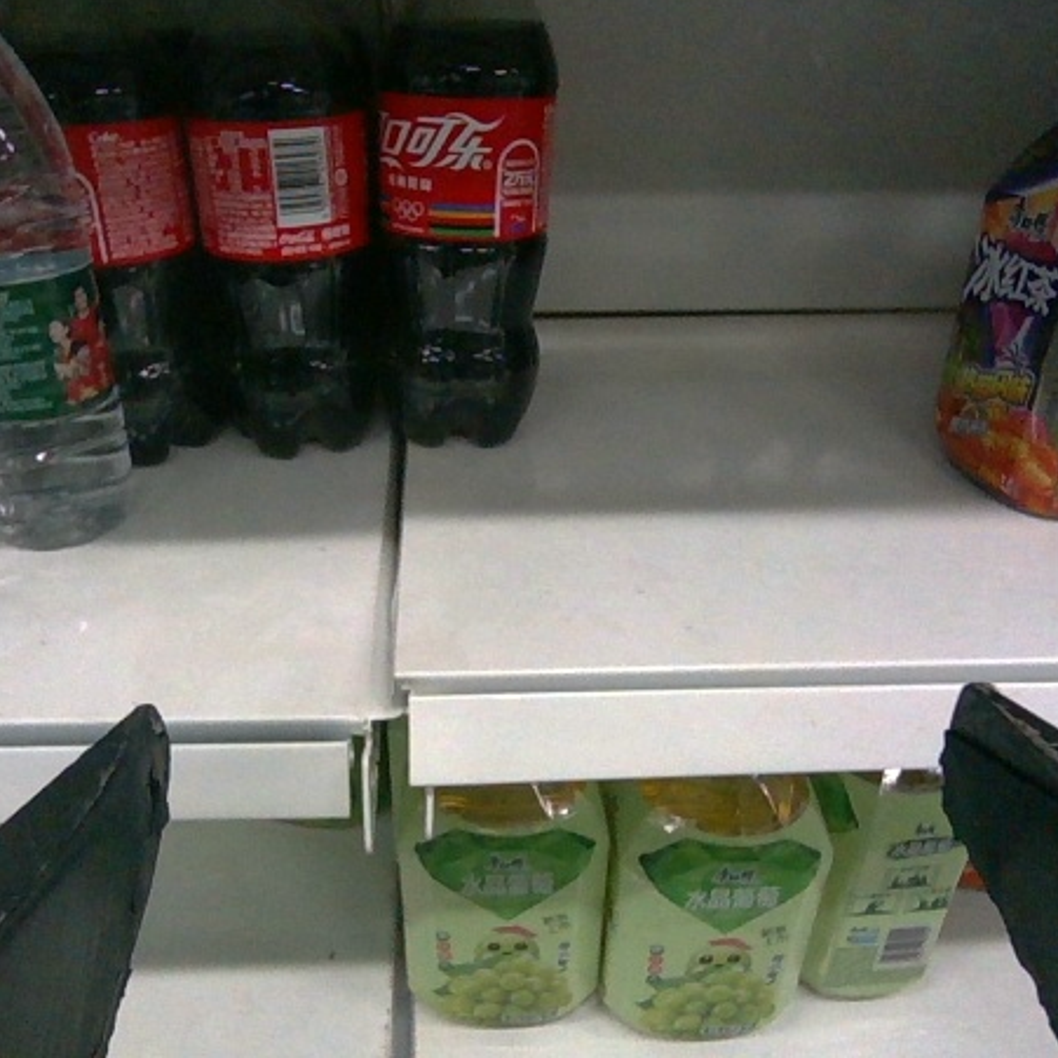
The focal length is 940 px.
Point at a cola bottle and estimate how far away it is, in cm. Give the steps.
Pixel: (470, 59)
Endpoints: (382, 185), (548, 192)
Span in the image = sqrt((548 - 382)^2 + (192 - 185)^2) = 166 px
Physical span ≈ 7.3 cm
Distance = focal length * physical span / span in the image = 940 * 7.3 / 166 = 41.3 cm
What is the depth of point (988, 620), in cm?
33.8
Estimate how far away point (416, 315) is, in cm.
42.9
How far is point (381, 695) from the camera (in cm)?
32.4
